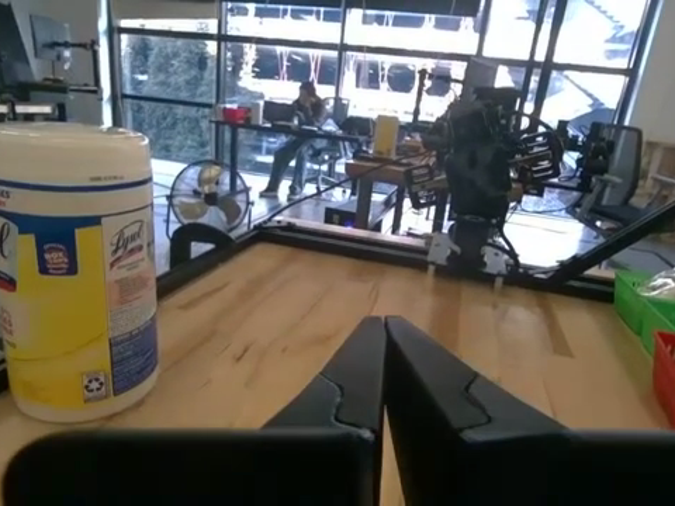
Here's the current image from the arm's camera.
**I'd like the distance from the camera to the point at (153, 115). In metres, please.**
4.87 metres.

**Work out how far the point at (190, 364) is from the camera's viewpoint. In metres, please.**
0.44 metres.

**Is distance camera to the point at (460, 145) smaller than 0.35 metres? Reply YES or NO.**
NO.

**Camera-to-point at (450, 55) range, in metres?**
4.19 metres.

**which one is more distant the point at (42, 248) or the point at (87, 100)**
The point at (87, 100).

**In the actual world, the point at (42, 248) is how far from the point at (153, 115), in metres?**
5.11 metres.

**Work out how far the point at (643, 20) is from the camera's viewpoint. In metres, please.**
3.87 metres.

